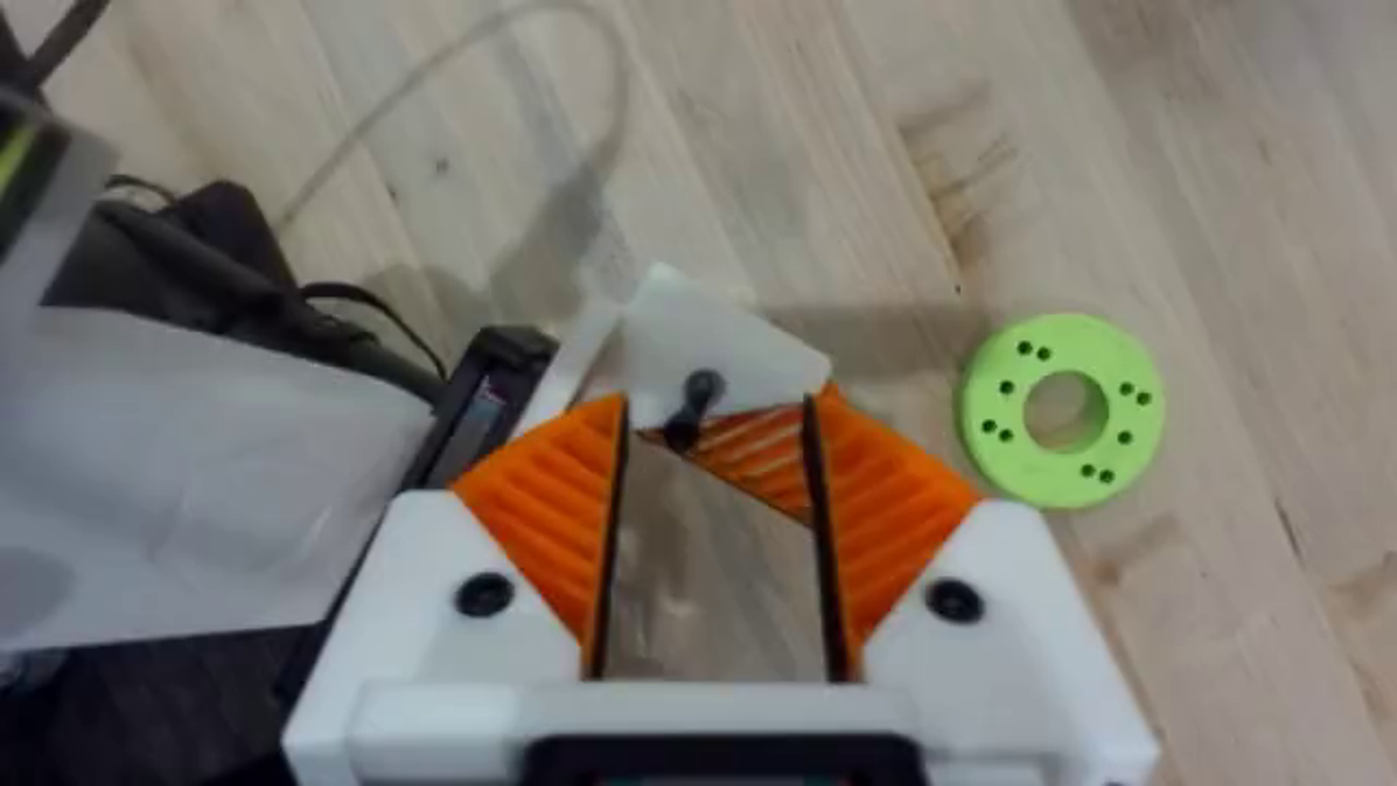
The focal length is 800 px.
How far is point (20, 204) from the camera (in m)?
0.098
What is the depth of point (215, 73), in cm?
37.6
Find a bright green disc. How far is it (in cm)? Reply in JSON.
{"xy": [1064, 477], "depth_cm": 35.8}
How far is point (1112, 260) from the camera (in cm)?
37.0
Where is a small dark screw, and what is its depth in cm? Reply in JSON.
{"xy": [487, 590], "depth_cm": 12.3}
